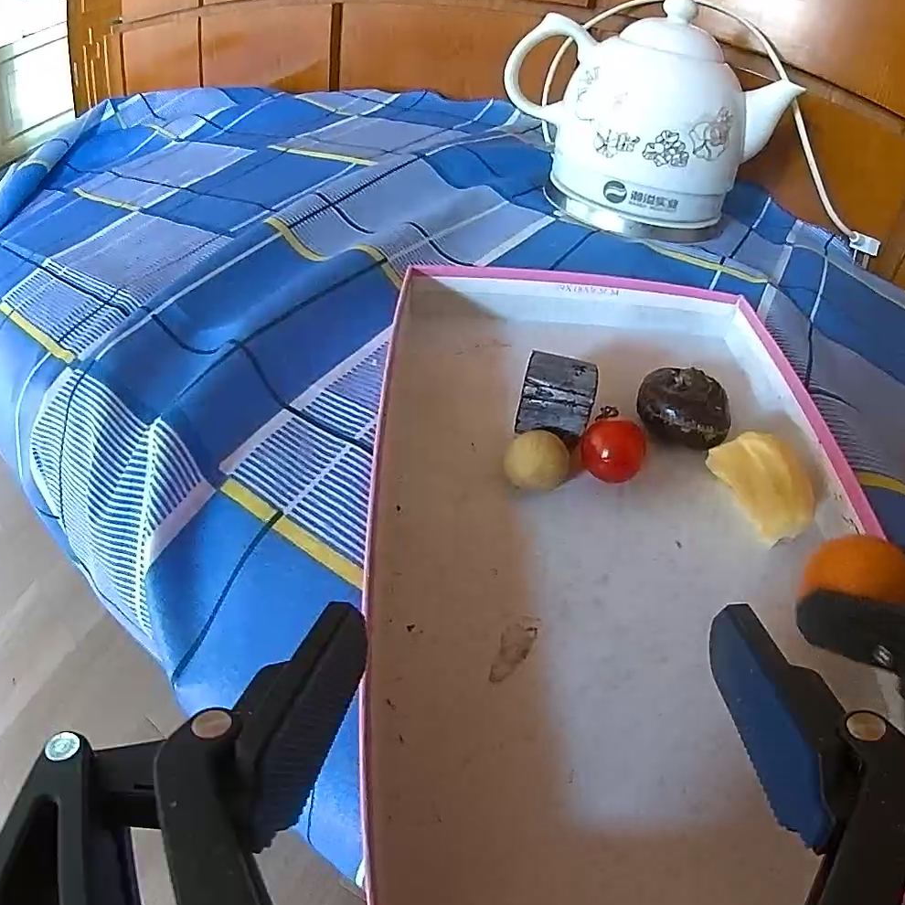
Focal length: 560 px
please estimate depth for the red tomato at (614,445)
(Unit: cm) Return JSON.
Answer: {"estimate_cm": 21.3}
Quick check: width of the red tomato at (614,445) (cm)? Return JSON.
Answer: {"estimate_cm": 2.5}
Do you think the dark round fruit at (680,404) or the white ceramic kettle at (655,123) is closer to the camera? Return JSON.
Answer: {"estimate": "dark round fruit"}
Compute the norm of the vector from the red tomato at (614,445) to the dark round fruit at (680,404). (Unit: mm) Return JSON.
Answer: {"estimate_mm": 41}
